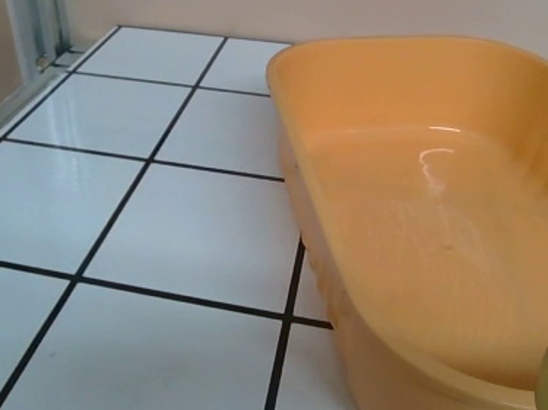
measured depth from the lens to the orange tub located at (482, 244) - 11.7 inches
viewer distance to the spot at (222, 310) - 10.2 inches
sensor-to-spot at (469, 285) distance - 10.8 inches
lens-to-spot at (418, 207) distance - 12.5 inches
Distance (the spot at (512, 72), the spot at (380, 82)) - 3.3 inches
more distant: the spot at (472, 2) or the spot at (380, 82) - The spot at (472, 2)
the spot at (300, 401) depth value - 8.9 inches
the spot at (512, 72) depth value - 14.2 inches
